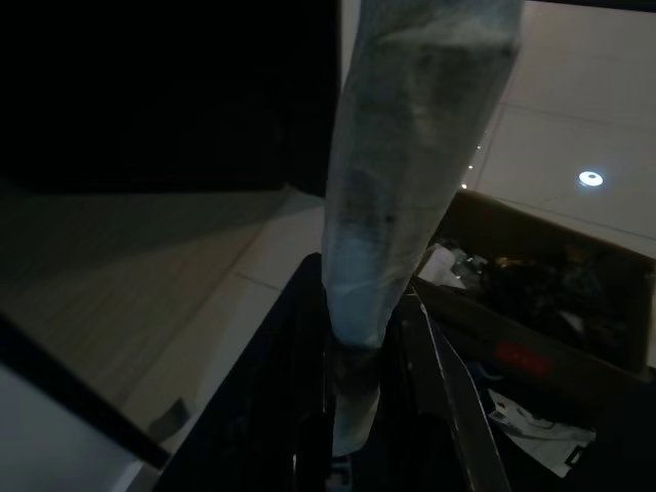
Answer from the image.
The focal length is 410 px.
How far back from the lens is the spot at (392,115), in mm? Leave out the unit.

52

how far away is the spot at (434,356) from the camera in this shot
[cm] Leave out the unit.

7.0

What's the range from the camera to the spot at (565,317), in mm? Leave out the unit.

786

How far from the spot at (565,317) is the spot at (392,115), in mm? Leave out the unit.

874

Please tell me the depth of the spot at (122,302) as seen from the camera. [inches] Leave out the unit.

36.4

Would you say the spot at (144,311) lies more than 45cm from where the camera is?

yes

